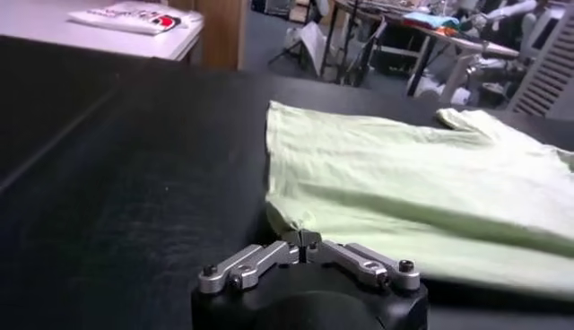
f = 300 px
- Is distance camera to the spot at (182, 186) smaller than 200 mm? Write 1 for yes and 0 for no.
- 0
- Is distance camera to the spot at (88, 55) smaller than 300 mm? Write 1 for yes and 0 for no.
- 0
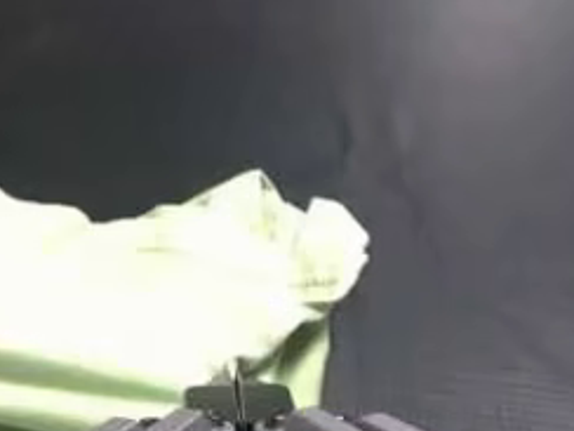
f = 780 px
- Is distance camera to the spot at (466, 370) smaller than 100 mm? Write 1 for yes and 0 for no.
- 0
- Is distance camera to the spot at (445, 264) smaller than 100 mm? Write 1 for yes and 0 for no.
- 0
